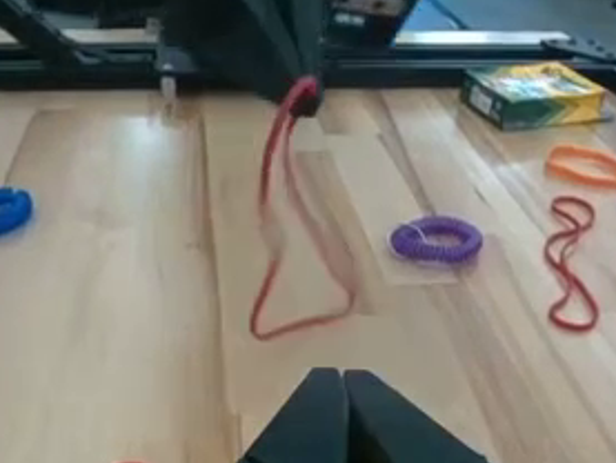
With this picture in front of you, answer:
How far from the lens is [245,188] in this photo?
1.604 ft

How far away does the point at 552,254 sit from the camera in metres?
0.438

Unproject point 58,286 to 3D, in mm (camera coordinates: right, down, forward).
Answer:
(-134, 29, 382)

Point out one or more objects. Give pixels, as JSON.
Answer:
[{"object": "thin red rubber band", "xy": [285, 203]}]

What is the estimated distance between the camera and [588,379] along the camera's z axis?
34.4 centimetres

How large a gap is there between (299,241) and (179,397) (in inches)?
5.78

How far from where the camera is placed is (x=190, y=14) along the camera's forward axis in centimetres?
29.8

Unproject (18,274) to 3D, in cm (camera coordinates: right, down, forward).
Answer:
(-15.9, 2.4, 38.9)

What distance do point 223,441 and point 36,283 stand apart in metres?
0.152

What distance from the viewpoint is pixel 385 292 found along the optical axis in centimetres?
39.6

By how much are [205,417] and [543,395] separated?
155 mm

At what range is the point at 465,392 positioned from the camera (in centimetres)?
33.1

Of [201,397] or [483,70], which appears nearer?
[201,397]

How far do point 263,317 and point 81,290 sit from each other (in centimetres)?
10.0

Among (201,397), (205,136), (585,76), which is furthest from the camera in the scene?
(585,76)

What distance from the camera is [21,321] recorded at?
13.93 inches

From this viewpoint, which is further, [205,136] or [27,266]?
[205,136]

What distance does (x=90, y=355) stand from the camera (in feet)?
1.103
